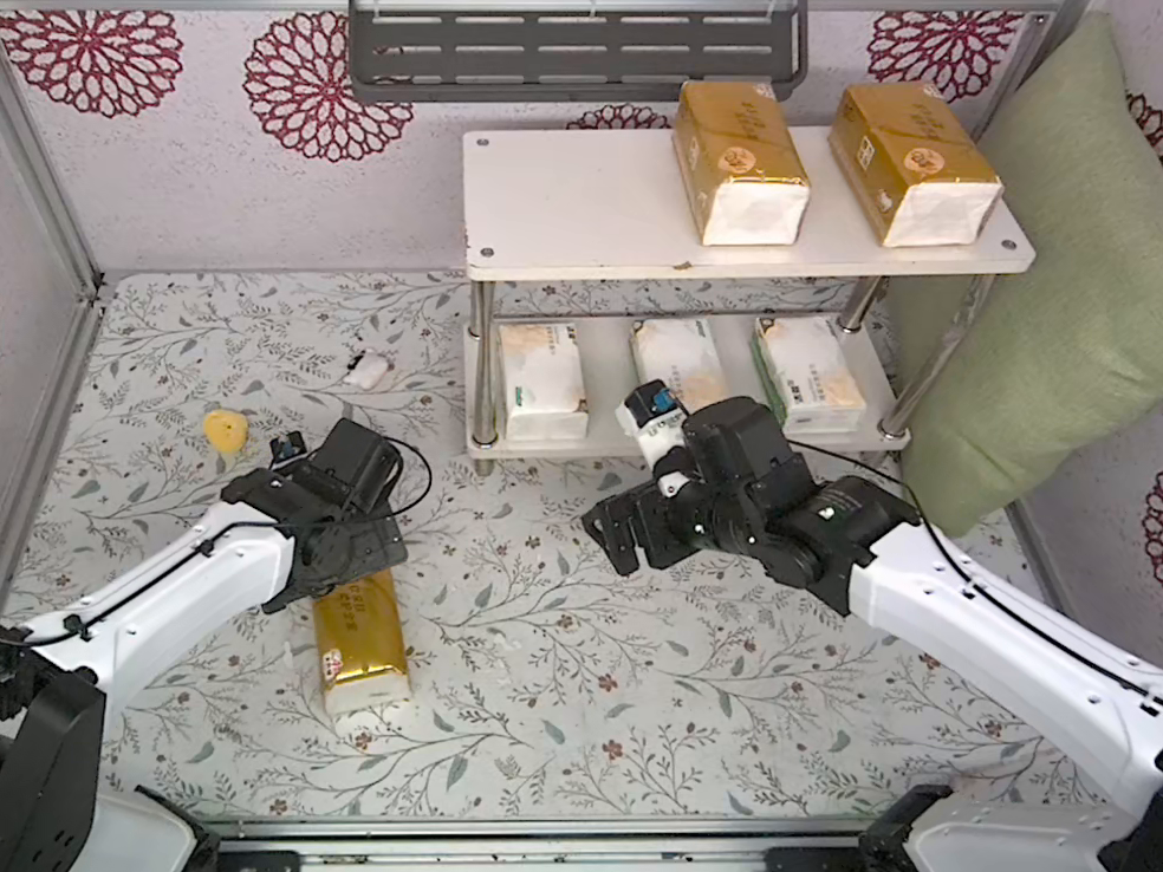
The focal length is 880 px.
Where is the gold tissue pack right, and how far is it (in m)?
(920, 177), 0.721 m
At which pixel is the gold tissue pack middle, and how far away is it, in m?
(744, 166), 0.727 m
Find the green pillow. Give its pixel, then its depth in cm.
(1129, 291), 74.1 cm
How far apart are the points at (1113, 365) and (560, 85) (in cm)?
58.1
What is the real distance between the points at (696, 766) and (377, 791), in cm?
30.1
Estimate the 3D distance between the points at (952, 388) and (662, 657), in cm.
40.9
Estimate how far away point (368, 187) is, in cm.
116.2
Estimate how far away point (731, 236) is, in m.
0.764
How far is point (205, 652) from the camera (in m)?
0.901
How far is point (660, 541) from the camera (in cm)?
72.8
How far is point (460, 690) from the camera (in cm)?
87.8
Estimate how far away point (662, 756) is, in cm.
83.3
